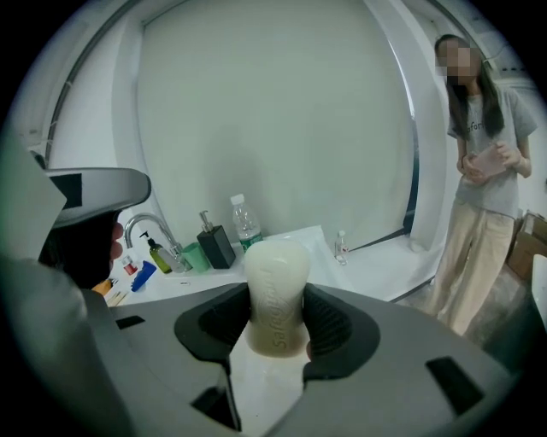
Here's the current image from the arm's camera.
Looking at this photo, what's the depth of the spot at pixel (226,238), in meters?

0.412 meters

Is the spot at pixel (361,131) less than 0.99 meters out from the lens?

Yes

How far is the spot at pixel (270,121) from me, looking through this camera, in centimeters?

47.9 centimeters

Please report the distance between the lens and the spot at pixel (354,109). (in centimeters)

45.8 centimeters

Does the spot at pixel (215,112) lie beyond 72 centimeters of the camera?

No

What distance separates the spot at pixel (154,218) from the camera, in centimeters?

36.6 centimeters

